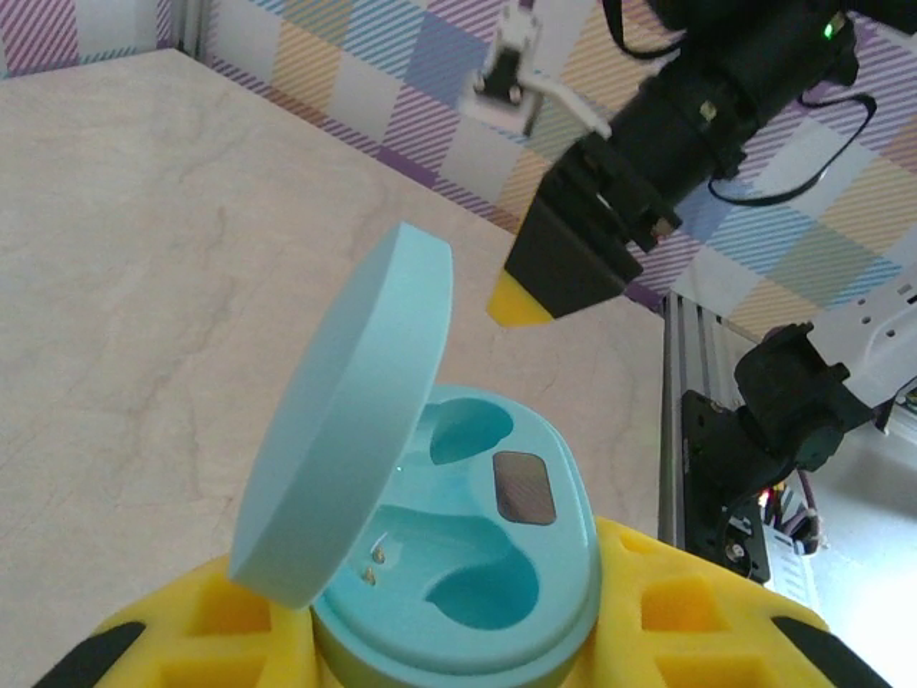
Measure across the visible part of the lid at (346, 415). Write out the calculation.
Real size ≈ 4.8 cm
Edge pixels: (258, 592), (436, 237)
Apparent size = sqrt((436 - 258)^2 + (592 - 237)^2) = 397 px
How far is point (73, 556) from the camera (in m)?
0.275
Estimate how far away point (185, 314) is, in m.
0.410
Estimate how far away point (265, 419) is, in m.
0.375
